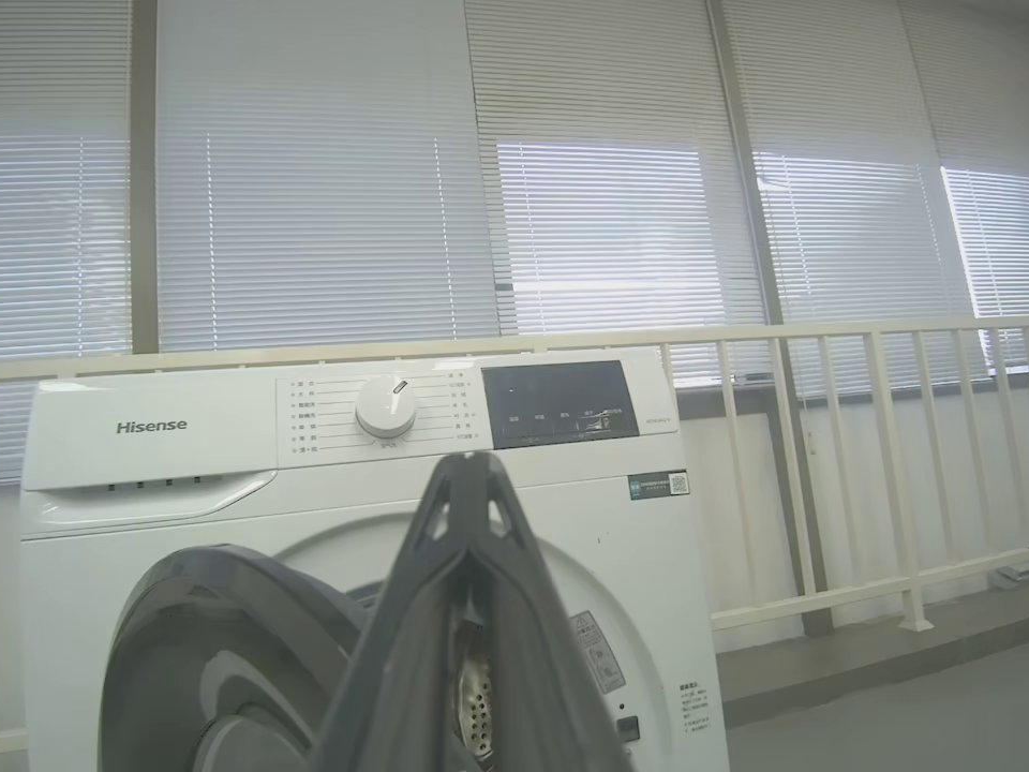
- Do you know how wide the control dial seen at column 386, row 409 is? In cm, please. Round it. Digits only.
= 5
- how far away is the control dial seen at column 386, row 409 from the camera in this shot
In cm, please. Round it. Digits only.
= 47
